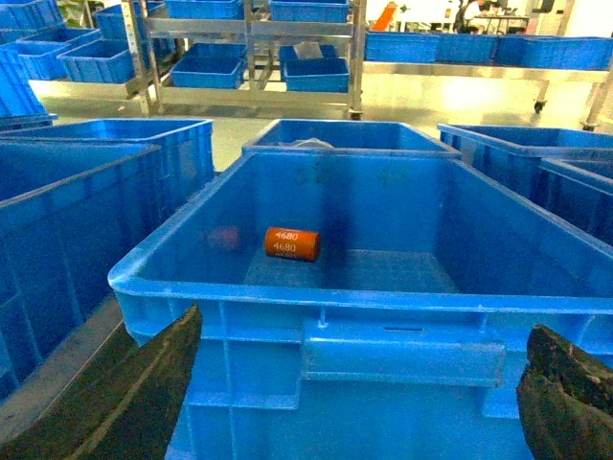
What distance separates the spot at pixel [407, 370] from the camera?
198 mm

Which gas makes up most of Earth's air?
Nitrogen

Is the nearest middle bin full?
No, it is nearly empty, with just one small item visible inside.

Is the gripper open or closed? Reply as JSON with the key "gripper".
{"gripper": "open"}

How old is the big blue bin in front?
Can't tell from a photo.

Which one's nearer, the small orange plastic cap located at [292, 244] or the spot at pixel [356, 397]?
The spot at pixel [356, 397]

